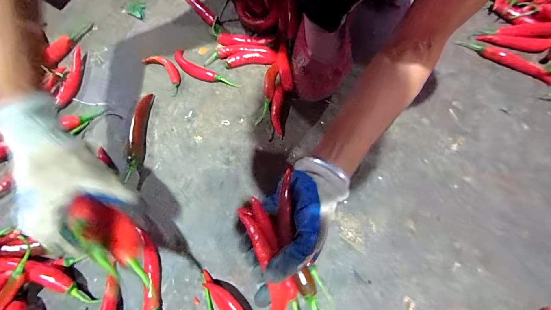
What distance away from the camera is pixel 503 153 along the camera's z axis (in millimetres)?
434

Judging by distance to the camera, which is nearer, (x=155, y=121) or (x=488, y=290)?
(x=488, y=290)

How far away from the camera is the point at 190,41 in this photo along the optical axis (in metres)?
0.504

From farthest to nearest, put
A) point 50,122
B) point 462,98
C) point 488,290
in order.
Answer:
point 462,98 → point 488,290 → point 50,122

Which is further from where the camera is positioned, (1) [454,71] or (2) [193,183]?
(1) [454,71]

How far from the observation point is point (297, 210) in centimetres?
30.1

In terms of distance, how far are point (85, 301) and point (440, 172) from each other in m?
0.496

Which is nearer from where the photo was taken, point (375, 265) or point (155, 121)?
point (375, 265)

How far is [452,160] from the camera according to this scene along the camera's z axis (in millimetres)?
427

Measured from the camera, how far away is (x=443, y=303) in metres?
0.345

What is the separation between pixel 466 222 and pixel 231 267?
323mm

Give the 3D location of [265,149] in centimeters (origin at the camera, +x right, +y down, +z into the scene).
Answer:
(-1.6, -0.8, 42.7)

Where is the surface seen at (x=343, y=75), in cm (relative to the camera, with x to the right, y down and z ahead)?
(11.1, -12.8, 45.8)

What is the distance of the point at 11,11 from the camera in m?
0.242

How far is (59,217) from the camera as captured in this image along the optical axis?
23.5cm

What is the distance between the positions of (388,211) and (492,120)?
252 millimetres

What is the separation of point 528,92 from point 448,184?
0.790 feet

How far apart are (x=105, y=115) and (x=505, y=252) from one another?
0.604 m

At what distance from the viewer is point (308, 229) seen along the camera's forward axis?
28.7 centimetres

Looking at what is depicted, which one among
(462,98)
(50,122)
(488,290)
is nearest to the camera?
(50,122)

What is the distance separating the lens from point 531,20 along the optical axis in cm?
51.8

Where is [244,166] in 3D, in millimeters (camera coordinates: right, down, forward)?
(-46, 16, 415)

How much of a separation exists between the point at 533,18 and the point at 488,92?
7.24 inches
